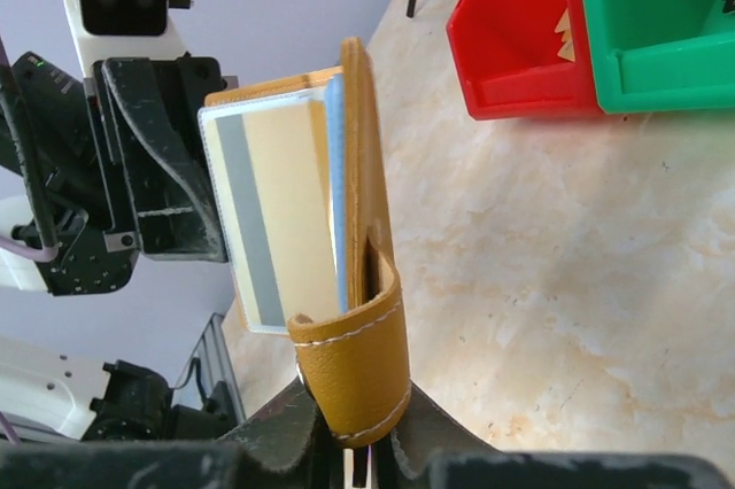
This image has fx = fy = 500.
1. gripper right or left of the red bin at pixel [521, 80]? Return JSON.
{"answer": "left"}
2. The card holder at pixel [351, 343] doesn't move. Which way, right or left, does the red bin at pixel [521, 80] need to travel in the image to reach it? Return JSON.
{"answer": "left"}
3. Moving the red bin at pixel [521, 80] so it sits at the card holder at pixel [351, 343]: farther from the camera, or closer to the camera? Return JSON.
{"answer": "closer"}
